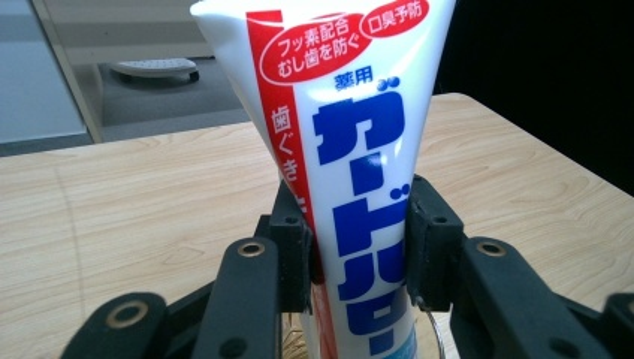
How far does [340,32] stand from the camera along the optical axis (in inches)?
2.58

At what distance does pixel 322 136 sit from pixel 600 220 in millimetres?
417

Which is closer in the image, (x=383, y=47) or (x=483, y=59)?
(x=383, y=47)

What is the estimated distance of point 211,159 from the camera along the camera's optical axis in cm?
36.0

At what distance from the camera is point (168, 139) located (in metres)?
0.378

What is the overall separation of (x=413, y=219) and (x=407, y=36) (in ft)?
0.141

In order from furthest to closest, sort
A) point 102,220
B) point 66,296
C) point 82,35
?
point 82,35, point 102,220, point 66,296

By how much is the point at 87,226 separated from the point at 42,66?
1072mm

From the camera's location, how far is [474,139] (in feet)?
1.485

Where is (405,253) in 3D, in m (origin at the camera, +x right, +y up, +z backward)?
(0.024, -0.020, -0.088)

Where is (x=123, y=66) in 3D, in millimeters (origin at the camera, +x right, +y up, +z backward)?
(-938, 547, -1556)

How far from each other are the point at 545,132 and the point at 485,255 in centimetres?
127.8

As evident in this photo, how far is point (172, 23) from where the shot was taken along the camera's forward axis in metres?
1.129

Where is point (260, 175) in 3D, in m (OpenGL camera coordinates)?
(-0.061, 0.004, -0.348)

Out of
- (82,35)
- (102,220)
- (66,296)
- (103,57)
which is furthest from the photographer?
(103,57)

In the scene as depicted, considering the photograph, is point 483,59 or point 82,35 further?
point 483,59

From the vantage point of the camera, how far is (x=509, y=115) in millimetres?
1191

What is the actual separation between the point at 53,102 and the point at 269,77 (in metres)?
1.368

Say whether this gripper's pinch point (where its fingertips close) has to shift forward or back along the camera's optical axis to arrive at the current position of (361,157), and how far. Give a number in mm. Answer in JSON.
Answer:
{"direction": "back", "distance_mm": 38}

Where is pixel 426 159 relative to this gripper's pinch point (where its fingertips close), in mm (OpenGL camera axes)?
(127, 33, -290)

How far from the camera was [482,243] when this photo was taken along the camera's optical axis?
0.072 metres

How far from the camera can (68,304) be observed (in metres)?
0.224

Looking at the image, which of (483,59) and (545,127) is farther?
(483,59)

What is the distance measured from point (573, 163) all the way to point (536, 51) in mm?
826

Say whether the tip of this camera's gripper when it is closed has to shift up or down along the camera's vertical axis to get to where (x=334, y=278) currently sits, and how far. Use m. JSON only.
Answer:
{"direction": "down", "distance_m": 0.019}

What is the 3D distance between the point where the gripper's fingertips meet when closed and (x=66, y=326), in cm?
22.1

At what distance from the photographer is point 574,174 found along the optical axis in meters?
0.413
